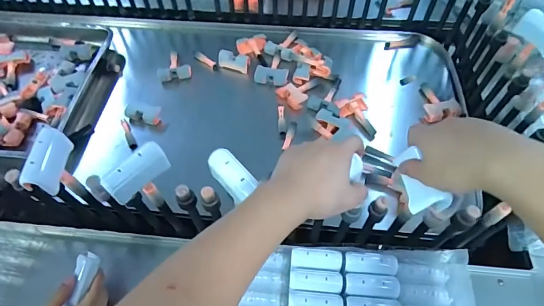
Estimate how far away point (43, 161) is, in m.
0.422
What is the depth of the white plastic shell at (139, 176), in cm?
42.2
